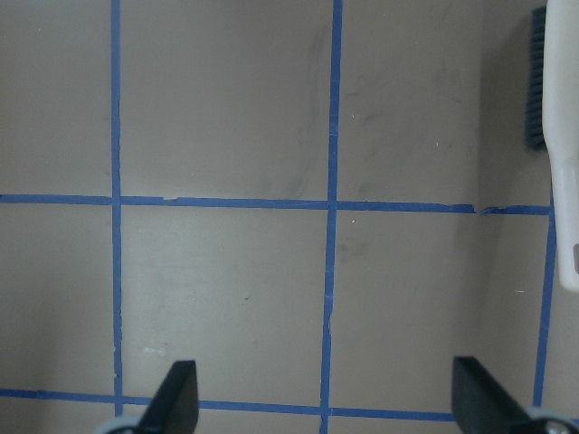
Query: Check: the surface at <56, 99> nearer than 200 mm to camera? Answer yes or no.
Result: No
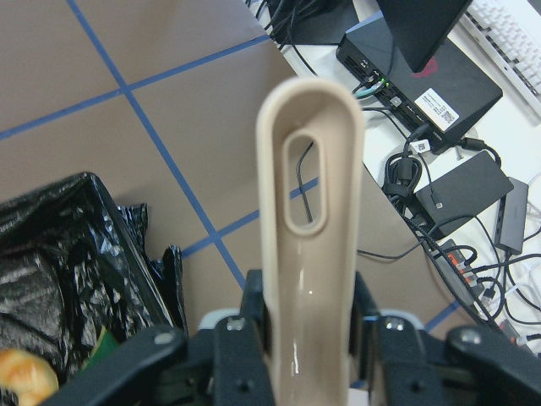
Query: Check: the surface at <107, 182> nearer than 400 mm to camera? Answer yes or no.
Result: No
